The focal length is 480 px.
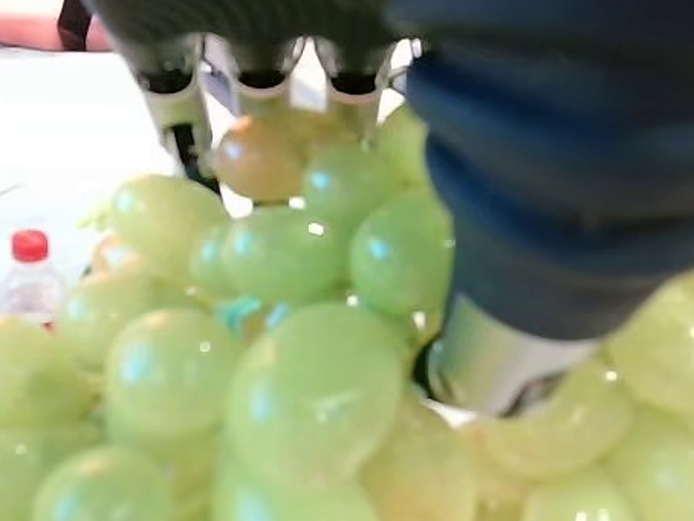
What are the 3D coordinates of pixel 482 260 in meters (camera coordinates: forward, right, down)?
(0.065, 0.018, 0.000)

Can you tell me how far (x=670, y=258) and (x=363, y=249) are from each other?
0.051 meters

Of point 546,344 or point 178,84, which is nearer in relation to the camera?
point 546,344

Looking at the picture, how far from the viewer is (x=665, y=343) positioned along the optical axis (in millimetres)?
92

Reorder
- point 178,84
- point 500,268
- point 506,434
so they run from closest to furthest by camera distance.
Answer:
point 500,268 → point 506,434 → point 178,84

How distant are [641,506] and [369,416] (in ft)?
0.198

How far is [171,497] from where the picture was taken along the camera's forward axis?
0.075 meters

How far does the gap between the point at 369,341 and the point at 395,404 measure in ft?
0.037

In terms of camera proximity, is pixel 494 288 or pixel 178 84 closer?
pixel 494 288

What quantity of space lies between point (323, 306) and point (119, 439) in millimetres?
43

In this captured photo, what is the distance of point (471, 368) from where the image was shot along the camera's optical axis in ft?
0.260

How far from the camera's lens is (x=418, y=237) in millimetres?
94

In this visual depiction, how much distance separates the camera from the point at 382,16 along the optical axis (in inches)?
2.57

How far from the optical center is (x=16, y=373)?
8.1 cm

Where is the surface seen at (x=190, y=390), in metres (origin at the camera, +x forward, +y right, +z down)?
(0.074, -0.025, 0.021)

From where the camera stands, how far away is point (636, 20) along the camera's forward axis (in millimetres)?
46

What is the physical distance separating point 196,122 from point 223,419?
0.293 ft

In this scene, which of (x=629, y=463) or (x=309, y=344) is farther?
(x=629, y=463)

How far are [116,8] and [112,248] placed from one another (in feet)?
0.191

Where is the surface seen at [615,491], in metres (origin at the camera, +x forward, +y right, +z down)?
(0.093, 0.051, 0.044)

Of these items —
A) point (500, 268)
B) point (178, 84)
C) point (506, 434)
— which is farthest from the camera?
point (178, 84)

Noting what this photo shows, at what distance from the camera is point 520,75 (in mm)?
53

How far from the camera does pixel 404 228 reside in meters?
0.096
